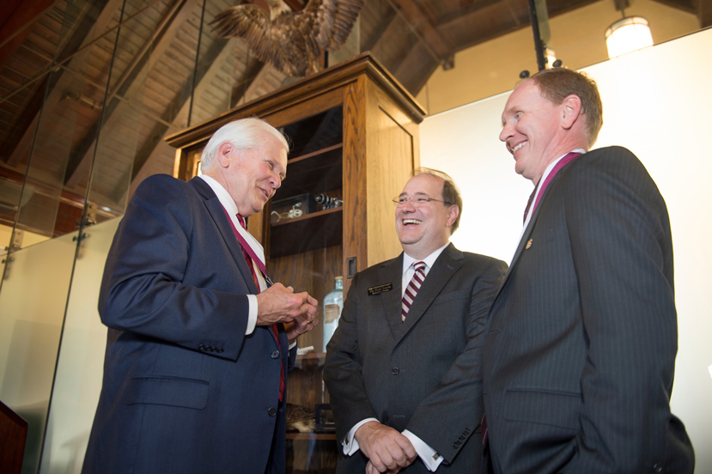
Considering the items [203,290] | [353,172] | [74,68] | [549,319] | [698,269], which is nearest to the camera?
[549,319]

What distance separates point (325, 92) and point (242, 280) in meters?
1.38

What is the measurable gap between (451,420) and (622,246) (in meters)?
0.73

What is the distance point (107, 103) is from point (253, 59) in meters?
1.35

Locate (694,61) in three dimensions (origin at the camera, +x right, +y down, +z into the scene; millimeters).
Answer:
(1368, -710, 1918)

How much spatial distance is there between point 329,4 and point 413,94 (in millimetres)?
774

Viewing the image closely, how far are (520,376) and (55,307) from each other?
3.11 meters

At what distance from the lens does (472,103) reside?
2.45 metres

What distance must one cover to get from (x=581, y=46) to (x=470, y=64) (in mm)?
646

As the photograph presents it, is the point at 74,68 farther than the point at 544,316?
Yes

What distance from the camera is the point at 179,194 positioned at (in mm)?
1209

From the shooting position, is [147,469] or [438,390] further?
[438,390]

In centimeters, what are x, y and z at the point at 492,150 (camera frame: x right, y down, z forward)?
(66, -42, 229)

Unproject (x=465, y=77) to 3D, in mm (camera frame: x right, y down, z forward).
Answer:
(641, -937, 2789)

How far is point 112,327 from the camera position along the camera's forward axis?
1093 mm

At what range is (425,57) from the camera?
10.2 feet

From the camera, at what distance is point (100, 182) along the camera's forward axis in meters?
3.32

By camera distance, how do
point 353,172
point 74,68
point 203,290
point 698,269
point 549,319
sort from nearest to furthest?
point 549,319 → point 203,290 → point 698,269 → point 353,172 → point 74,68

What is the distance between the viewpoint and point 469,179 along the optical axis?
90.8 inches

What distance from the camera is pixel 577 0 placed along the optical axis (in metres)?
2.52

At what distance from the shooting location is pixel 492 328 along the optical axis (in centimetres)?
108

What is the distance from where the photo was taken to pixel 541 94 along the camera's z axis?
4.16 feet

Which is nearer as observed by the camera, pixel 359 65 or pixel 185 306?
pixel 185 306
